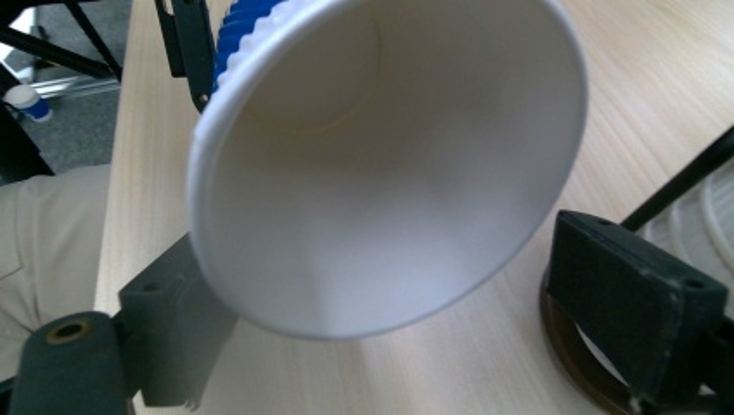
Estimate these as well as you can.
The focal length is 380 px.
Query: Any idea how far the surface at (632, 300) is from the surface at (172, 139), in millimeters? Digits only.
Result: 281
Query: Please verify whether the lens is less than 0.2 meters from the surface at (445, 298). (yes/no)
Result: Yes
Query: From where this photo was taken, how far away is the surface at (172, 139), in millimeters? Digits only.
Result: 268
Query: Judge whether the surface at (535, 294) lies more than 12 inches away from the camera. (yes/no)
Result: No
